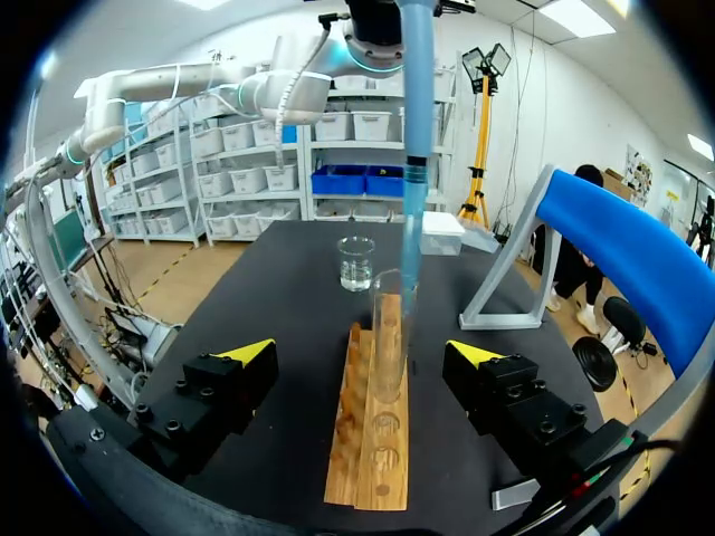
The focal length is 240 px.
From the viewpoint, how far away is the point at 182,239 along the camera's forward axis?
215.2 cm

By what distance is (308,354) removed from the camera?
1.007 feet

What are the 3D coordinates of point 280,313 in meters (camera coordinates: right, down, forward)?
(-0.138, 0.088, 0.376)

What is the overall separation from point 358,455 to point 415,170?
0.248 metres

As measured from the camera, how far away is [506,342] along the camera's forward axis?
0.312 meters

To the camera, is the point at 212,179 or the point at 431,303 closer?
the point at 431,303

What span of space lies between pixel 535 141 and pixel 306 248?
8.845ft

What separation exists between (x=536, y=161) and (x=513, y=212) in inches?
27.11

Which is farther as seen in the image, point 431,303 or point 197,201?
point 197,201

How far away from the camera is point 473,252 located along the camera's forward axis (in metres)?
0.561

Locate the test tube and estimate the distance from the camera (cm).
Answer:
[388,336], 12.8 cm

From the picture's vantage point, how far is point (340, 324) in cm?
36.1

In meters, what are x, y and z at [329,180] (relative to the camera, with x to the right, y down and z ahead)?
(-0.252, -0.609, 1.700)

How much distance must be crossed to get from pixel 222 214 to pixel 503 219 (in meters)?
3.054

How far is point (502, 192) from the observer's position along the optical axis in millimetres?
2161

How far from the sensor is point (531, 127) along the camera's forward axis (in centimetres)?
174.3

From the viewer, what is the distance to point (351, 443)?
18.7cm

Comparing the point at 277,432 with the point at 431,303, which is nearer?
the point at 277,432
